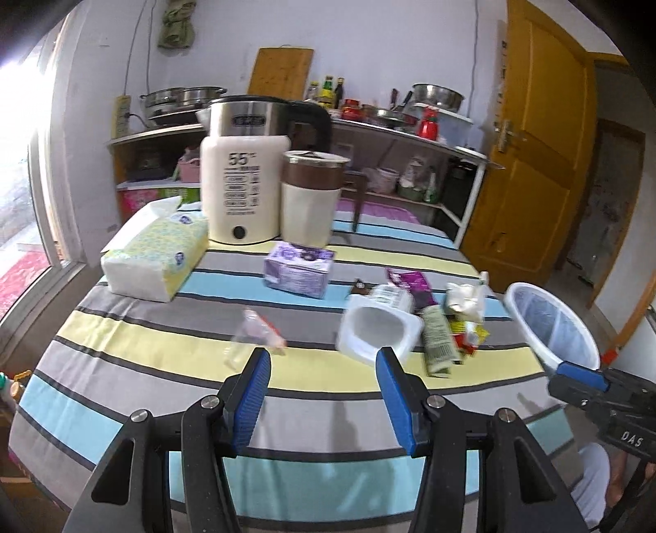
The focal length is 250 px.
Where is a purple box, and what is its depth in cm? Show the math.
Pixel: (299, 269)
Opposite edges: (264, 261), (328, 276)
Span in pixels = √((328 − 264)² + (276 − 261)²) = 66 px
Physical span ≈ 7.3 cm
Depth = focal length × physical span ÷ span in pixels = 250 × 7.3 ÷ 66 = 27.7 cm
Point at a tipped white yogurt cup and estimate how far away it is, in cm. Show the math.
Pixel: (379, 330)
Opposite edges: (340, 320), (413, 349)
Span in pixels = √((413 − 340)² + (349 − 320)²) = 79 px
Physical span ≈ 6.6 cm
Depth = focal length × physical span ÷ span in pixels = 250 × 6.6 ÷ 79 = 20.9 cm
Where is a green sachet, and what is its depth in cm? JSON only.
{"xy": [440, 342], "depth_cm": 22.6}
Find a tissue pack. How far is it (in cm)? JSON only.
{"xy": [158, 254], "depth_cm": 22.5}
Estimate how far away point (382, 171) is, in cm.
118.2
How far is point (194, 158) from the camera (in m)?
0.893
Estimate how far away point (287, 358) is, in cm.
21.3
